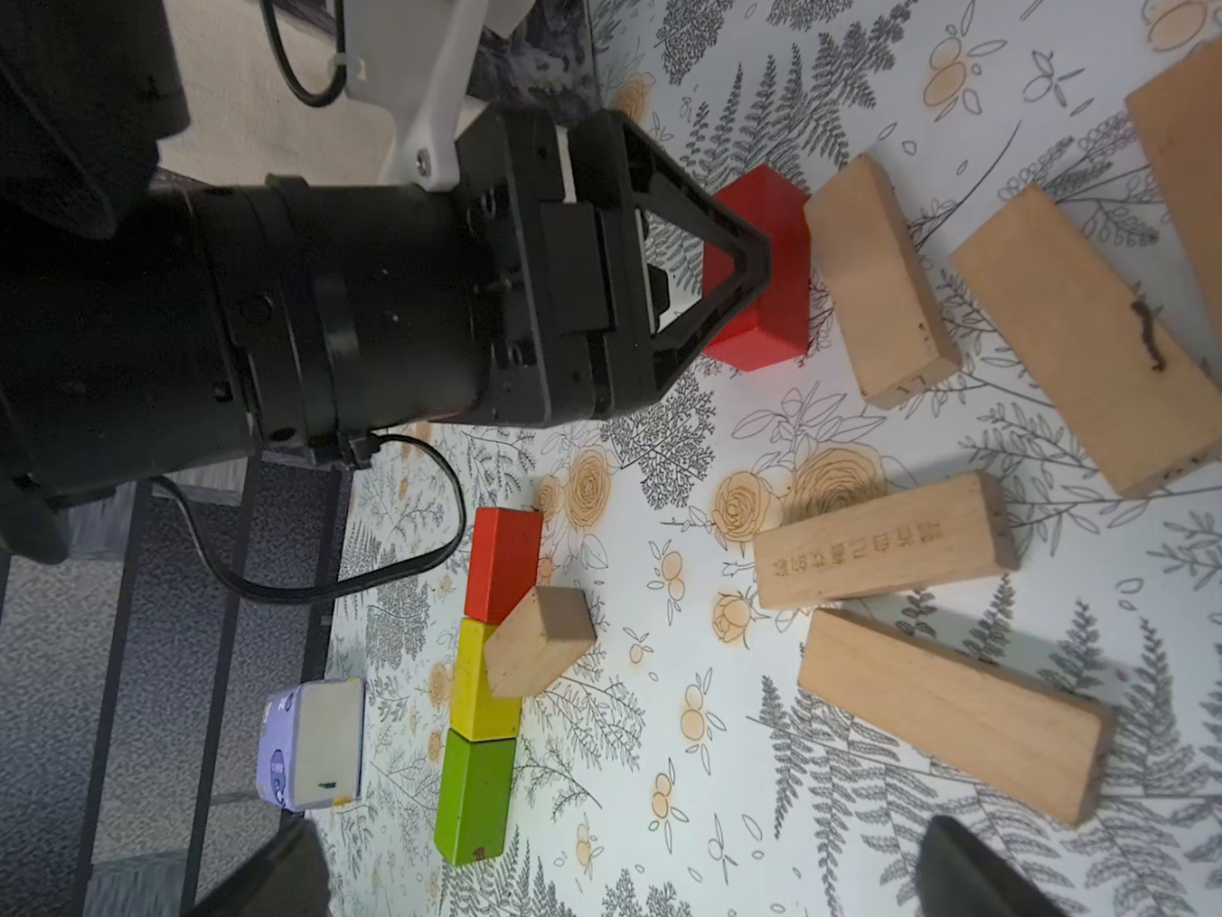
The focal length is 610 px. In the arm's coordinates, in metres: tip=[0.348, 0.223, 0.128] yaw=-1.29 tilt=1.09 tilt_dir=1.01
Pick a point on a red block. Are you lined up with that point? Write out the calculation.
Red block: at (766, 334)
Going straight down, the gripper lands at: (959, 779)
Offset right in the image ≈ -0.034 m
Offset up in the image ≈ 0.131 m
Image right, in the arm's axes = (cos(yaw), sin(yaw)) = (cos(-1.29), sin(-1.29)) = (0.277, -0.961)
Image up, in the arm's axes = (-sin(yaw), cos(yaw)) = (0.961, 0.277)
Move = offset right * image right + offset up * image up = -0.034 * (0.277, -0.961) + 0.131 * (0.961, 0.277) = (0.116, 0.069) m
Goal = tip + move = (0.348, 0.223) + (0.116, 0.069) = (0.464, 0.292) m
Length of the move = sqrt(0.116^2 + 0.069^2) = 0.135 m
Lined up (within 0.02 m)? 0.135 >= 0.02, so no
